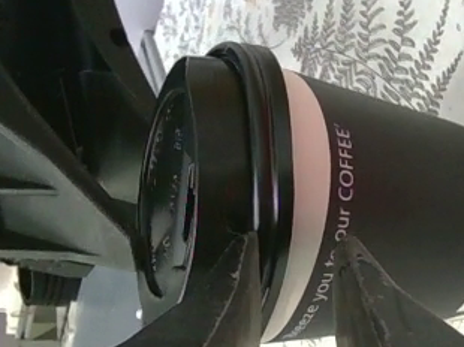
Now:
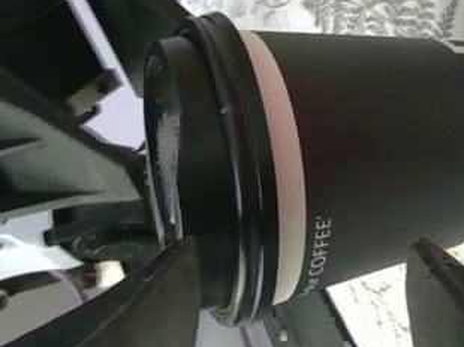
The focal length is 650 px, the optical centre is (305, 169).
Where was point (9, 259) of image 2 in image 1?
out of view
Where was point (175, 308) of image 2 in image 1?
on the gripper
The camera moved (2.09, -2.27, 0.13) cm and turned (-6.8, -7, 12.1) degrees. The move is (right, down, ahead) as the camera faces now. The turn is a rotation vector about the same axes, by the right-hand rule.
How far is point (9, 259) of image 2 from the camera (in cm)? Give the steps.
Match in image 1: out of view, so can't triangulate
Estimated depth ~ 47.7 cm
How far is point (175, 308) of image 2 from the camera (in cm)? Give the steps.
Match in image 1: it moves with the camera, so can't triangulate
Estimated depth ~ 12.2 cm
